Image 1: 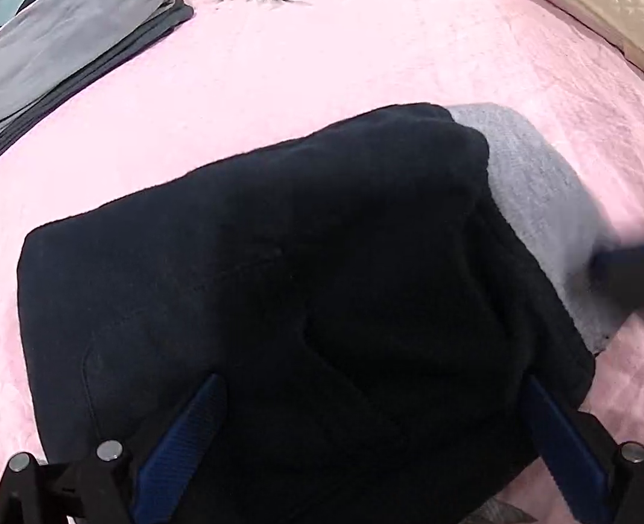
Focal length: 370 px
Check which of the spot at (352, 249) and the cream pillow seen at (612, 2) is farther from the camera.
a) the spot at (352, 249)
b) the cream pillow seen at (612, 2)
b)
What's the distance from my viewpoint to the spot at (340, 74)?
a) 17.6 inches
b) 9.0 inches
b)
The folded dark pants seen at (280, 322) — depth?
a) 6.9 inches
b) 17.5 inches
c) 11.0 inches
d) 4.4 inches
d)
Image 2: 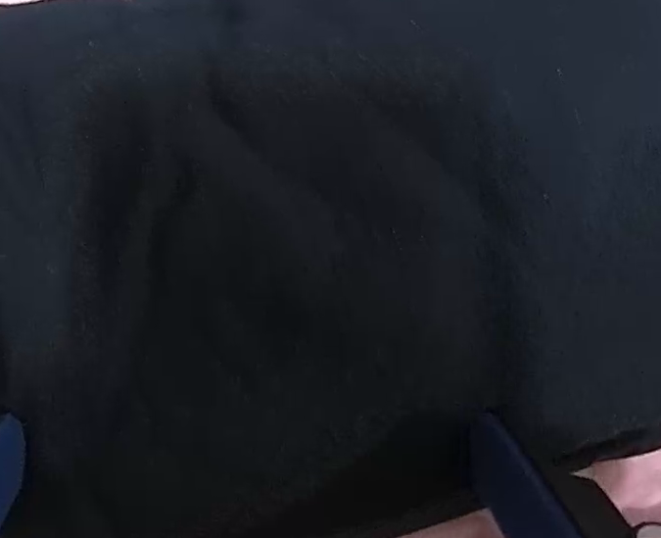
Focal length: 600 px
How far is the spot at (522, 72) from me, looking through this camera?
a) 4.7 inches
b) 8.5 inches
a)
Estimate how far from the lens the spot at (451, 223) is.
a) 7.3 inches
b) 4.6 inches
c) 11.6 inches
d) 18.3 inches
b)
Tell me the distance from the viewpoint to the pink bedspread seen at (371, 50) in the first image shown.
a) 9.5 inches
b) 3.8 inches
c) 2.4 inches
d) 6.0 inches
a)
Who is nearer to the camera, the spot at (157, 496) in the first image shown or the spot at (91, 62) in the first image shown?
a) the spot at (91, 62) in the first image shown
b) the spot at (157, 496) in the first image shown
b)
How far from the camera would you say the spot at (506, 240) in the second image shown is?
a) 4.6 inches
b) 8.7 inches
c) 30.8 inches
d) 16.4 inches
a)
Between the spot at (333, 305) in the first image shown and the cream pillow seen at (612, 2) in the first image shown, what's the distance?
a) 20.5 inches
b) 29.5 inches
a)
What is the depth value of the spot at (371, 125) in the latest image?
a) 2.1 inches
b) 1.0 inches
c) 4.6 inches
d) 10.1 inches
c)
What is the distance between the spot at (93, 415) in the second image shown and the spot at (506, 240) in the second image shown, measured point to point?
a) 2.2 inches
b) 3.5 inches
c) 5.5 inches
b)
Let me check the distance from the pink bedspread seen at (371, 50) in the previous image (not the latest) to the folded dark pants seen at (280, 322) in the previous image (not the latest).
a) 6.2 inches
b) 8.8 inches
b)
